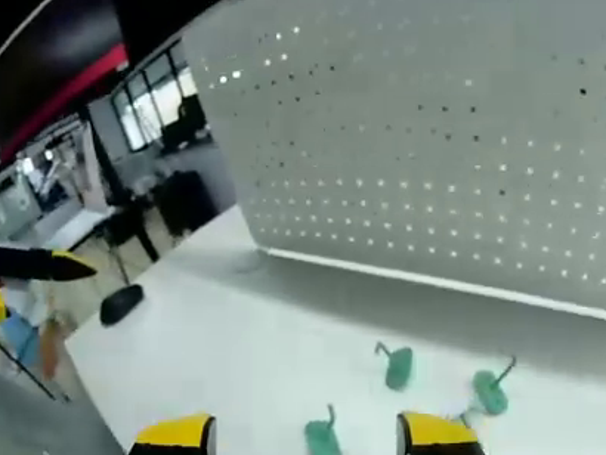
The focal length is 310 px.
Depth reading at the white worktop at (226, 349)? 34.2cm.
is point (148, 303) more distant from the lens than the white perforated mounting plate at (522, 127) Yes.
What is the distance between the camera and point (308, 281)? 42.2cm.
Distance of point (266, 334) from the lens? 34.9cm.
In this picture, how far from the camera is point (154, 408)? 27.9cm.
